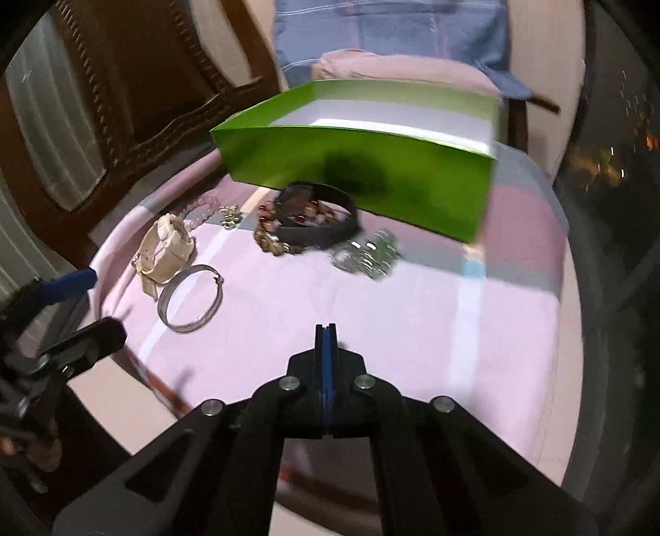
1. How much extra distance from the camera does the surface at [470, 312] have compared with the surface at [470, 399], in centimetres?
3.1 centimeters
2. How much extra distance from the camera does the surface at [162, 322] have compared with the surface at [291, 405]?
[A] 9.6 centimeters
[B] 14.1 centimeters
A
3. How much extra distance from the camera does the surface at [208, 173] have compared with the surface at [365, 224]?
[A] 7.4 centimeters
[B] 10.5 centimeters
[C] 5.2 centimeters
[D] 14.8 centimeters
A
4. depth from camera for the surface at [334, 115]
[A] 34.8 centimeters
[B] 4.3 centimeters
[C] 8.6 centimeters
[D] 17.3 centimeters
A
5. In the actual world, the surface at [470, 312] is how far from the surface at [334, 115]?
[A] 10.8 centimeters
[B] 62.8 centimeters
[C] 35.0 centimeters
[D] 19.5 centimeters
C
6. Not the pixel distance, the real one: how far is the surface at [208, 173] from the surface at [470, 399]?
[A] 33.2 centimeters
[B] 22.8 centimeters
A
